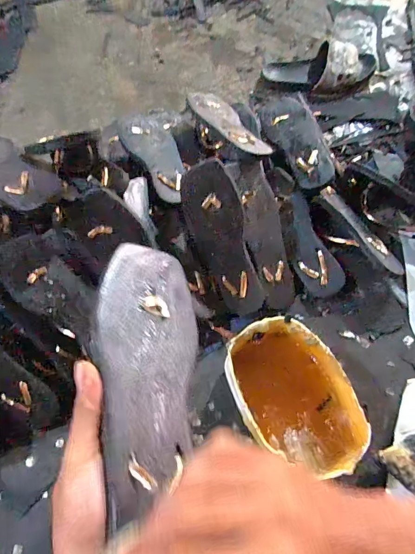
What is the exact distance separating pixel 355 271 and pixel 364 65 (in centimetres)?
55.5

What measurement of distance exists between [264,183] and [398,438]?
41.2 centimetres

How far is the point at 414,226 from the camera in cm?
62.3

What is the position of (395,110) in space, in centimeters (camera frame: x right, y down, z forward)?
(41.6, -36.7, 76.7)

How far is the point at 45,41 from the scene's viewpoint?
0.860m

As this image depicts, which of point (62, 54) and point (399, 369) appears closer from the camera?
point (399, 369)

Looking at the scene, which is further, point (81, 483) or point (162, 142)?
point (162, 142)

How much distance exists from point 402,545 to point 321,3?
1.203 m

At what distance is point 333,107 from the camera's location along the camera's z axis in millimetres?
773

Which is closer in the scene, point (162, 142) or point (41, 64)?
point (162, 142)

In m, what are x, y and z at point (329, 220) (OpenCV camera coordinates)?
(0.204, -0.094, 0.580)

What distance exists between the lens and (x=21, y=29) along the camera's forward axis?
88.8 cm

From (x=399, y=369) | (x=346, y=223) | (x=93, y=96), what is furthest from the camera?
(x=93, y=96)

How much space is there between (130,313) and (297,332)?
0.257 metres

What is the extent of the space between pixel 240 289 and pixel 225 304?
0.113 ft

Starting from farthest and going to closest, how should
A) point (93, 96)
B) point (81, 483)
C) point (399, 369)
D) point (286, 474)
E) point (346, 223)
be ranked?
point (93, 96) → point (346, 223) → point (399, 369) → point (81, 483) → point (286, 474)

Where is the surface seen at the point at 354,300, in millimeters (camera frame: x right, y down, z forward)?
(235, 38, 553)

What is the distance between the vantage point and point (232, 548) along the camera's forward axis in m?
0.152

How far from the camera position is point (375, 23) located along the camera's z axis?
0.906 m

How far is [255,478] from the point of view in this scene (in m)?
0.176

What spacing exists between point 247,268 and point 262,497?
15.36 inches

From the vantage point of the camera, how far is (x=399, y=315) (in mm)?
550

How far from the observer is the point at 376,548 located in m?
0.175
